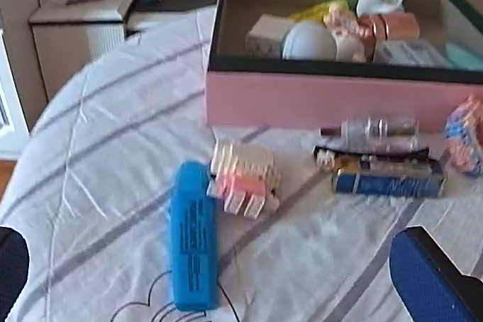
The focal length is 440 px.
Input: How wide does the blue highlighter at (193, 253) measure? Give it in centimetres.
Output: 2.5 centimetres
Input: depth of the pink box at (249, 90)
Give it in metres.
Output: 0.315 metres
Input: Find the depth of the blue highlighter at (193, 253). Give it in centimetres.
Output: 22.2 centimetres
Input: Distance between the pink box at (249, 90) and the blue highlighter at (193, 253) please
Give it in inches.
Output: 5.3 inches
